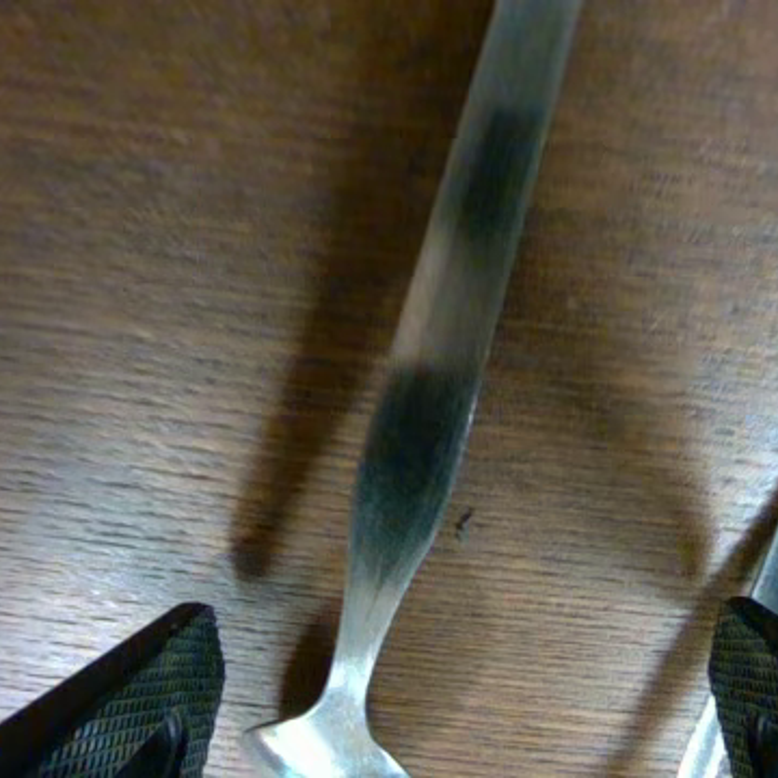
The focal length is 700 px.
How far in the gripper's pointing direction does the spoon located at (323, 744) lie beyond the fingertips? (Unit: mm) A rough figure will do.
5 mm ahead.

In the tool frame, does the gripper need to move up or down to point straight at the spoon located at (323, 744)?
Move the gripper down.

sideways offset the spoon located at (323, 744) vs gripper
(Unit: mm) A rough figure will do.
It's 23 mm to the left.

